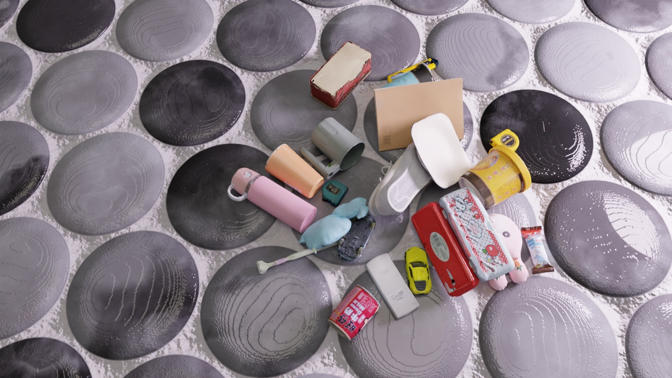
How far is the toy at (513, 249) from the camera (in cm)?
103.0
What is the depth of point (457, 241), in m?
0.97
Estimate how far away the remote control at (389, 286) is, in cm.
101.4
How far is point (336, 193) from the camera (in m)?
1.09
